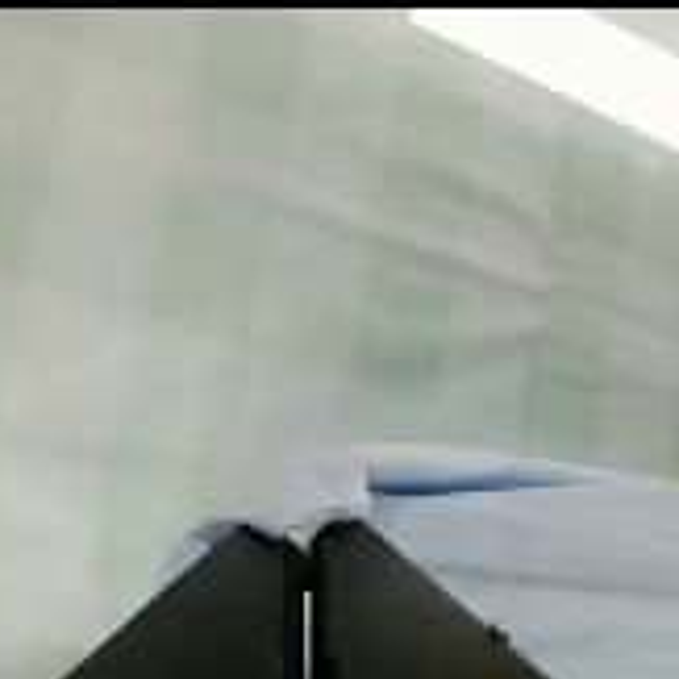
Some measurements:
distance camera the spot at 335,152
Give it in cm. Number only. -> 36.4
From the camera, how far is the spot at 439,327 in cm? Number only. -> 37.2
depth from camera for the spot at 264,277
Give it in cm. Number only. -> 34.6
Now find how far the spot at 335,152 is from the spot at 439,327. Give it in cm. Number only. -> 7.4
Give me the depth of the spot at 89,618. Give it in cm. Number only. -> 30.5
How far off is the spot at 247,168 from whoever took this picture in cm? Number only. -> 34.9
